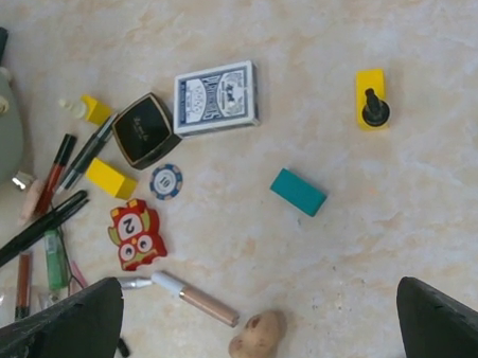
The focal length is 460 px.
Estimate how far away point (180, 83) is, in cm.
49.0
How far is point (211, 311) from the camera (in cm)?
45.9
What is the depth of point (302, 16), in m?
0.474
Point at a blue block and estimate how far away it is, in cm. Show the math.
Position in the image: (295, 190)
Endpoints: (276, 177), (319, 206)
Size in pixels = sqrt((319 - 276)^2 + (206 - 177)^2) = 52 px
True size: about 5.1 cm
Depth = focal length * true size / size in pixels = 460 * 5.1 / 52 = 45.1 cm
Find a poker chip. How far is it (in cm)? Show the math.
Position in the image: (166, 182)
Endpoints: (166, 164), (166, 199)
Size in pixels = 199 - 164 = 35 px
True size: about 3.9 cm
Depth = focal length * true size / size in pixels = 460 * 3.9 / 35 = 51.3 cm
